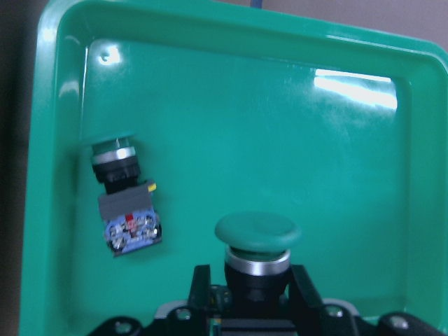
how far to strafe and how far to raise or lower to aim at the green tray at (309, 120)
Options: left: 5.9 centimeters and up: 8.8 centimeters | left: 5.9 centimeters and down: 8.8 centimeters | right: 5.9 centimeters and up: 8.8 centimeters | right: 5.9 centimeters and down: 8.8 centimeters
right: 5.9 centimeters and up: 8.8 centimeters
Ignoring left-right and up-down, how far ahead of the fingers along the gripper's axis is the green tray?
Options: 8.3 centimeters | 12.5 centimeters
12.5 centimeters
